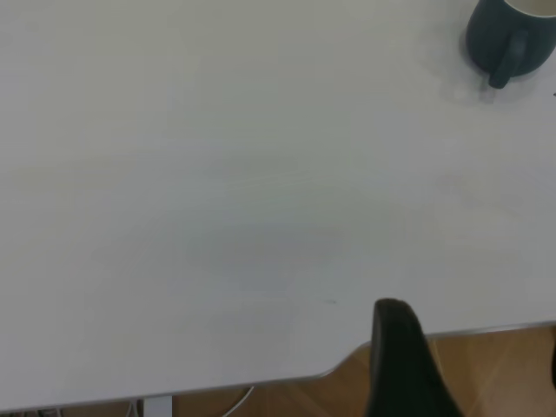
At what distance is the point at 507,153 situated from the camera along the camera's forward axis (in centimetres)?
51.0

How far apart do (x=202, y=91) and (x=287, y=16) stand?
129mm

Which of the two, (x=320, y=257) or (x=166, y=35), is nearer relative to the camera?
(x=320, y=257)

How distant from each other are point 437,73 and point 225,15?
22.6 centimetres

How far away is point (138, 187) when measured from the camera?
47.1 centimetres

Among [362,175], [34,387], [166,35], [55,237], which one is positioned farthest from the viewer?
[166,35]

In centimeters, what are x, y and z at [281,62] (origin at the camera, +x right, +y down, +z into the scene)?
(-0.2, -15.3, 53.6)

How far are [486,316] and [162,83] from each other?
36.2 centimetres

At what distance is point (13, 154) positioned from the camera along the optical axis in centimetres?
47.6

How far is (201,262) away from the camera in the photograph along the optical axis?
44.7cm

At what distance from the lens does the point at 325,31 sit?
556mm

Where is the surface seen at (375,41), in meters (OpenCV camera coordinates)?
(0.095, -0.180, 0.555)

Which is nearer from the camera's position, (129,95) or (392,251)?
(392,251)

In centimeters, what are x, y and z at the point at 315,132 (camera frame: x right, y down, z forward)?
(3.1, -7.9, 50.5)

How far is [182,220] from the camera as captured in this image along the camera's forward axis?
1.511 feet

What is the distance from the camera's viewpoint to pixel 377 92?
529mm

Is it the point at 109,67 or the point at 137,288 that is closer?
the point at 137,288

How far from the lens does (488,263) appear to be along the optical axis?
0.46 m

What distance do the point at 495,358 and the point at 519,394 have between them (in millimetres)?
100

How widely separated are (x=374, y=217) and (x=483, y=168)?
118 millimetres

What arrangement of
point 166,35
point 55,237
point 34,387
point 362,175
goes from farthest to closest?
point 166,35 > point 362,175 > point 55,237 > point 34,387

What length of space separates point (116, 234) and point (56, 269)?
0.05 m

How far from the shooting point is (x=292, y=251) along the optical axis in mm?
456
